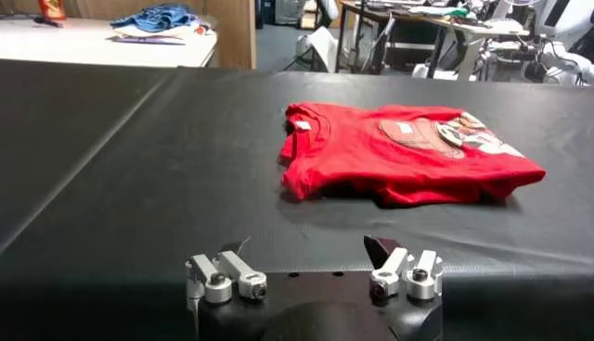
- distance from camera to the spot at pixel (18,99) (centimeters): 49.0
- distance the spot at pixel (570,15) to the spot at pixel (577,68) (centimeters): 36.8
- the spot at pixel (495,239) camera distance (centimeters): 30.0
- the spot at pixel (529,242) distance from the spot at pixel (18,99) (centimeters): 73.4
